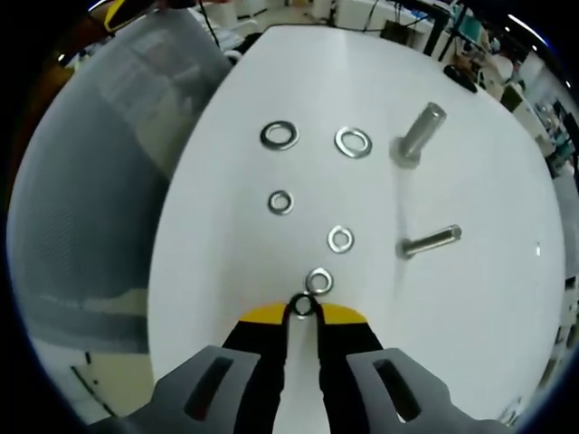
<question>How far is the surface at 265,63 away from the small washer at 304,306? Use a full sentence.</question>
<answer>The straight-line distance between the surface at 265,63 and the small washer at 304,306 is 11.7in.</answer>
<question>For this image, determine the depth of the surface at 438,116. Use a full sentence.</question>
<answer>The scene depth at the surface at 438,116 is 3.6in.</answer>
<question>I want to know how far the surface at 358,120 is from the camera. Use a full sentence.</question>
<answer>The estimated depth of the surface at 358,120 from the camera is 6.5in.</answer>
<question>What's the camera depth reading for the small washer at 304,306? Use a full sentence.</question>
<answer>The small washer at 304,306 lies at roughly 4.7in from the camera.</answer>
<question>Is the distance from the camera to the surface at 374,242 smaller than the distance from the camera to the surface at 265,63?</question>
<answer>yes</answer>
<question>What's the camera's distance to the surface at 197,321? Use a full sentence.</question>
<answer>From the lens, the surface at 197,321 is about 4.6in away.</answer>
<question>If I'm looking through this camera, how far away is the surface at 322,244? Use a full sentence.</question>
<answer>The estimated depth of the surface at 322,244 from the camera is 5.2in.</answer>
